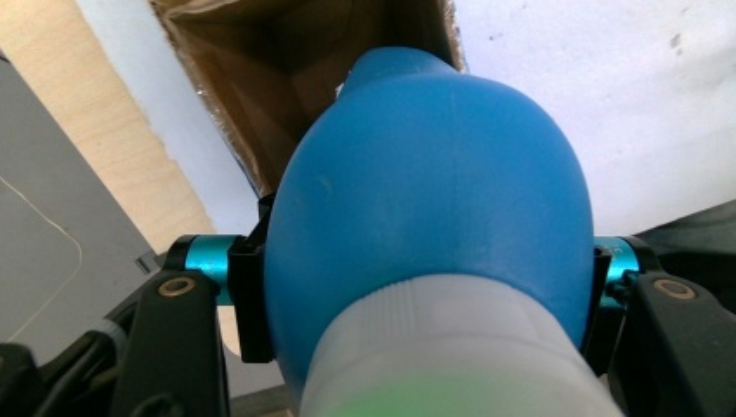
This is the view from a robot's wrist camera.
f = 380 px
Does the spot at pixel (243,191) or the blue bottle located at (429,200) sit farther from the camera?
spot at pixel (243,191)
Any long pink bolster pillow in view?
No
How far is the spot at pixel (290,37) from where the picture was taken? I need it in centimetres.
28.2
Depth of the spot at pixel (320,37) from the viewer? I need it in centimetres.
28.3
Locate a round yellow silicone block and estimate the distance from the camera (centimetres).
Round yellow silicone block not found
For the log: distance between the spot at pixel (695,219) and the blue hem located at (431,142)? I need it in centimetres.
No blue hem in view
